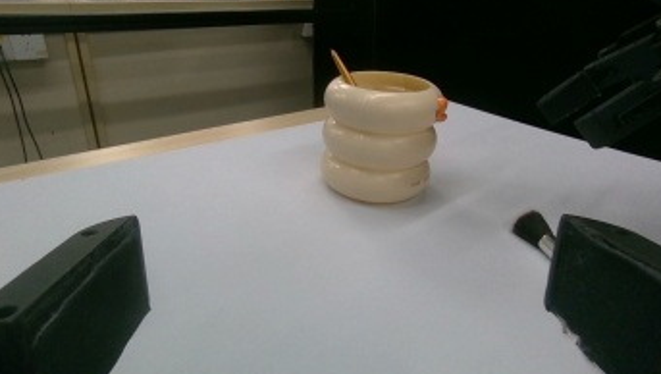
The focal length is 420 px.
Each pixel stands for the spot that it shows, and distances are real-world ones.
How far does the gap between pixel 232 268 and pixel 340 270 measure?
0.074m

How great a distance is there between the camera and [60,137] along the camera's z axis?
4.458ft

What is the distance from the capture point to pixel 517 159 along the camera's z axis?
1.635 ft

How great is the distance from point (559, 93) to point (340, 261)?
22.5 centimetres

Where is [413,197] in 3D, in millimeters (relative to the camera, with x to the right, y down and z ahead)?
(76, 10, 394)

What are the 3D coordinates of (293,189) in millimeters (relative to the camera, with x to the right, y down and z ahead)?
(-35, 3, 393)

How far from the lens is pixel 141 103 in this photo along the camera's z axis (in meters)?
1.523

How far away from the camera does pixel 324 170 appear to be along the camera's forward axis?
0.392 m

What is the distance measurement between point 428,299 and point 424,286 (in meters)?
0.013

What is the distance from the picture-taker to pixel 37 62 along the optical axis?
4.075 feet

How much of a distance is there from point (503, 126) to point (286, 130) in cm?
30.7

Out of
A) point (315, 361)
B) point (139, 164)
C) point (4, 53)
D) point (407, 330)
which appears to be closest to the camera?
point (315, 361)

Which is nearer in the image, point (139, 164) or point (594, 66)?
point (594, 66)

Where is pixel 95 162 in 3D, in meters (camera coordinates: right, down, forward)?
(-0.268, -0.028, 0.459)

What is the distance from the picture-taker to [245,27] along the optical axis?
5.596ft

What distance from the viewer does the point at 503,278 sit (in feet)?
0.967

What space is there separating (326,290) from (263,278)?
0.141 ft

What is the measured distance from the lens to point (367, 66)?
160.2cm

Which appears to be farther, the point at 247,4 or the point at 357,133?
the point at 247,4

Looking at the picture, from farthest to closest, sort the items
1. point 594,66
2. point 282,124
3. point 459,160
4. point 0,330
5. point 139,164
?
point 282,124
point 459,160
point 139,164
point 594,66
point 0,330

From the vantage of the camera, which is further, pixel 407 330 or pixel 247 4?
pixel 247 4

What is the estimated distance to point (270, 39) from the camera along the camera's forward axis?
5.911 ft

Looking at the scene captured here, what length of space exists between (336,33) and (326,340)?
4.620ft
